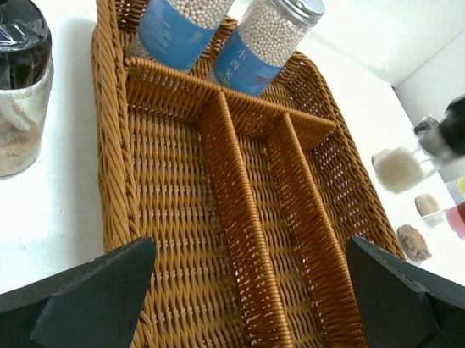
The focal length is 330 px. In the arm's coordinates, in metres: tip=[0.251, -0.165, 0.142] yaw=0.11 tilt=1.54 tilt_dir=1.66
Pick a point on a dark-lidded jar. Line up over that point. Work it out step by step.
Dark-lidded jar: pixel (24, 65)
Where the gripper would land: (154, 318)
Offset right in the image: about -0.117 m
Offset up in the image: about 0.077 m
Image right, in the arm's axes = (cos(yaw), sin(yaw)) = (cos(0.11), sin(0.11)) = (0.994, 0.110)
Image up, in the arm's axes = (-sin(yaw), cos(yaw)) = (-0.110, 0.994)
Move = offset right * image right + offset up * image up = -0.117 * (0.994, 0.110) + 0.077 * (-0.110, 0.994) = (-0.125, 0.064) m
New position = tip + move = (0.251, -0.165) + (-0.125, 0.064) = (0.126, -0.101) m
Distance to move = sqrt((-0.125)^2 + 0.064^2) = 0.140 m
Lined up to begin with (within 0.02 m)? 0.140 >= 0.02, so no
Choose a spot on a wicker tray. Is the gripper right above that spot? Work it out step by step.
Wicker tray: pixel (261, 161)
Where the gripper would land: (154, 318)
Offset right in the image: about 0.085 m
Offset up in the image: about 0.196 m
Image right, in the arm's axes = (cos(yaw), sin(yaw)) = (cos(0.11), sin(0.11)) = (0.994, 0.110)
Image up, in the arm's axes = (-sin(yaw), cos(yaw)) = (-0.110, 0.994)
Move = offset right * image right + offset up * image up = 0.085 * (0.994, 0.110) + 0.196 * (-0.110, 0.994) = (0.063, 0.204) m
New position = tip + move = (0.251, -0.165) + (0.063, 0.204) = (0.314, 0.039) m
Distance to move = sqrt(0.063^2 + 0.204^2) = 0.214 m
Lined up (within 0.02 m)? 0.214 >= 0.02, so no
